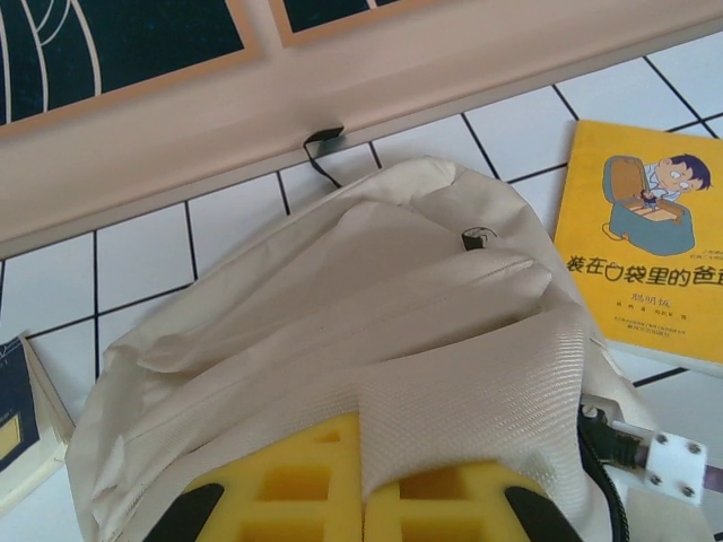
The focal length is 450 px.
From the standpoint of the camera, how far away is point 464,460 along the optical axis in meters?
0.071

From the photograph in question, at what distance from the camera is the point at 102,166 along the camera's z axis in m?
0.440

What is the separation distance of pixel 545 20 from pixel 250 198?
1.119 feet

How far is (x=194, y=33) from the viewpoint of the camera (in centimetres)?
35.6

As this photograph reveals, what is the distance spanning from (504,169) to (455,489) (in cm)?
39.8

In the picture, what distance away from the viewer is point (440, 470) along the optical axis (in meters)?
0.071

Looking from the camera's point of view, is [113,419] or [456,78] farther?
[456,78]

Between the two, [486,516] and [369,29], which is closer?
[486,516]

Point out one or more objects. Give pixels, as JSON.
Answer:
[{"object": "student bag", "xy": [362, 294]}]

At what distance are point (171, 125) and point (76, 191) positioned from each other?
129mm

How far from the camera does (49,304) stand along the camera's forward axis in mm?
429

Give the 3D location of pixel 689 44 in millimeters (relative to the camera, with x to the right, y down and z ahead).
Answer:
(342, -237, 459)

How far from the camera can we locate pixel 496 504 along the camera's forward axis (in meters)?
0.060

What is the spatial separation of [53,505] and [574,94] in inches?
23.43

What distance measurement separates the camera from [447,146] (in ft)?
1.459

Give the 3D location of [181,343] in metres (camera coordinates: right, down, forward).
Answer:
(-0.144, 0.057, 0.359)

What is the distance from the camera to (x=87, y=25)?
33.0 cm

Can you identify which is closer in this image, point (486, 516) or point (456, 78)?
point (486, 516)
